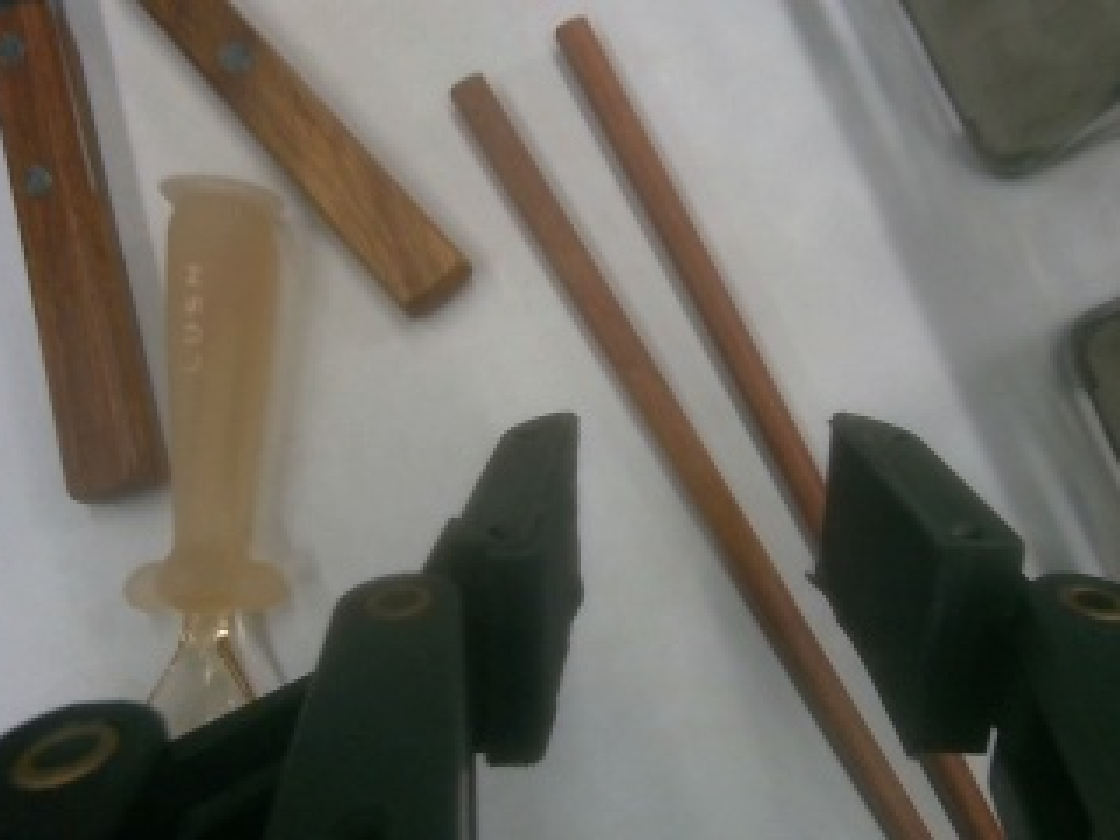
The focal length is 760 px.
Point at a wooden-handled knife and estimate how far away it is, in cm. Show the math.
Position in the image: (372, 211)
Edge pixels: (277, 163), (329, 116)
Span in the image = √((329 − 277)² + (163 − 116)²) = 70 px
Actual span ≈ 1.3 cm
Distance from the camera = focal length × actual span ÷ span in the image = 760 × 1.3 ÷ 70 = 14.1 cm
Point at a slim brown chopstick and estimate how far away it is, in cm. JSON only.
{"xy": [568, 253], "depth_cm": 15.4}
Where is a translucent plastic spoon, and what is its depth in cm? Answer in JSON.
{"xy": [211, 582], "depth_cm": 13.7}
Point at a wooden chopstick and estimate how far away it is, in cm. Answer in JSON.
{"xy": [628, 138], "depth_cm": 15.6}
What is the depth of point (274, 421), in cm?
15.0
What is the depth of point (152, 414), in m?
0.145
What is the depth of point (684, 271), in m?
0.155
